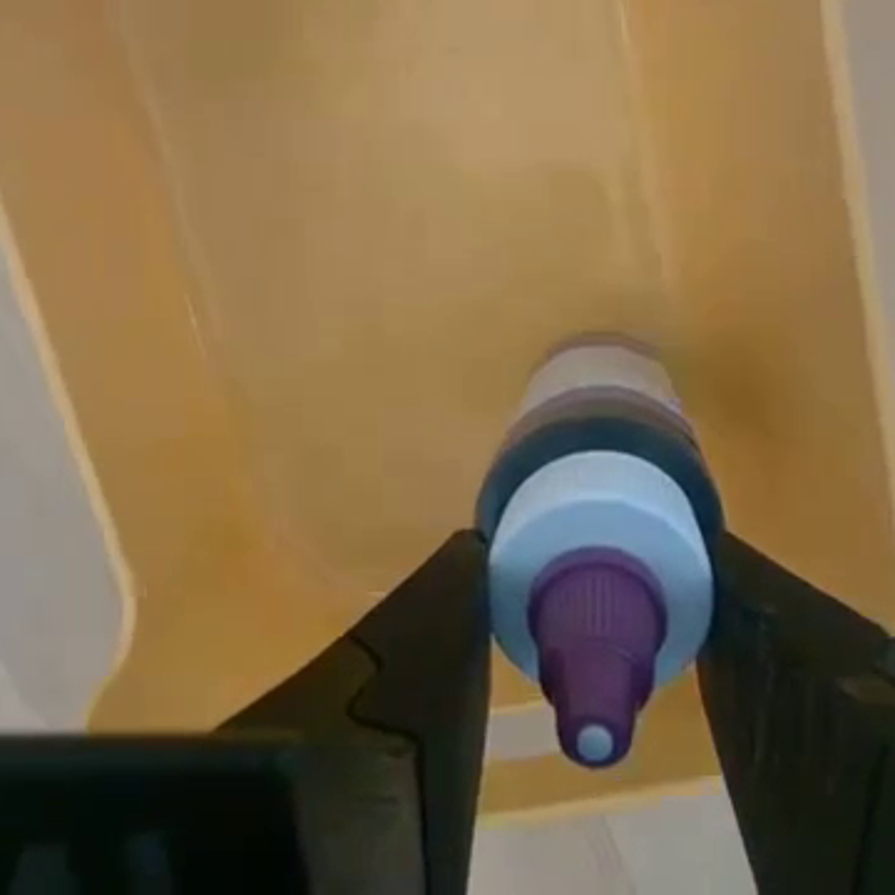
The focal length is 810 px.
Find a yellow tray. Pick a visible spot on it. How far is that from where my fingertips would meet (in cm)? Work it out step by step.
Where the fingertips would meet: pixel (577, 581), depth ≈ 10.9 cm
Yellow tray: pixel (334, 195), depth ≈ 18.7 cm
Forward = object depth − fingertip depth = 18.7 − 10.9 = 7.8 cm
Right of the fingertips ≈ -4.9 cm
Down from the fingertips ≈ -7.7 cm
Distance = √(forward² + right² + down²) = √(7.8² + (-4.9)² + (-7.7)²) = 12.0 cm
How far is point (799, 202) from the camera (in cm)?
12.5
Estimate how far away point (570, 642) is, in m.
0.085
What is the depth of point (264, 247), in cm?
19.1
